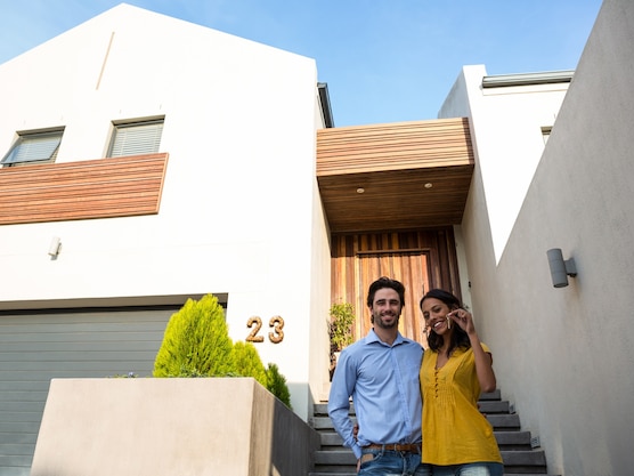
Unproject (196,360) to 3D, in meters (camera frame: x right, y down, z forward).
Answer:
(-1.06, 1.08, 4.07)

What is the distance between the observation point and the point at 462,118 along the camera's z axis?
6912mm

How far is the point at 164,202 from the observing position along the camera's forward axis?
6.56m

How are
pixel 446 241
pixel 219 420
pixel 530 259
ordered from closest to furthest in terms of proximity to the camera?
pixel 219 420, pixel 530 259, pixel 446 241

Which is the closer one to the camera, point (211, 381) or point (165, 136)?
point (211, 381)

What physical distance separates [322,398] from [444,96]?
604 centimetres

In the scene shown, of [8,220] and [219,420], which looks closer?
[219,420]

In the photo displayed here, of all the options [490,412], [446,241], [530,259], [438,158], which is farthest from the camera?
[446,241]

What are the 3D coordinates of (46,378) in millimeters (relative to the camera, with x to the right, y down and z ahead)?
(-3584, 1857, 6041)

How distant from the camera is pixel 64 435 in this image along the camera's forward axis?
8.93 feet

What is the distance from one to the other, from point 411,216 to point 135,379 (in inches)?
230

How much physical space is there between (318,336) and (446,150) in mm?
3167

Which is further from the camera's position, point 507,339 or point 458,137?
point 458,137

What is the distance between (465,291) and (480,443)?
608 cm

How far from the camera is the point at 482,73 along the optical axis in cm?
686

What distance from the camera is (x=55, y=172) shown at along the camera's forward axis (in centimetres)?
705

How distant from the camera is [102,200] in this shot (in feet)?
21.9

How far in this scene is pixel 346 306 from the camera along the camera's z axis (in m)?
7.44

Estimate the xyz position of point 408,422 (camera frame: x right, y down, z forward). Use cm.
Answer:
(38, 76, 193)

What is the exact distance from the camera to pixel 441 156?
660 centimetres

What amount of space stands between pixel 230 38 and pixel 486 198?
488 cm

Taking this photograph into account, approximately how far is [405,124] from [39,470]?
5.94m

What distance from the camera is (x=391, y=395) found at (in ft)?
6.66
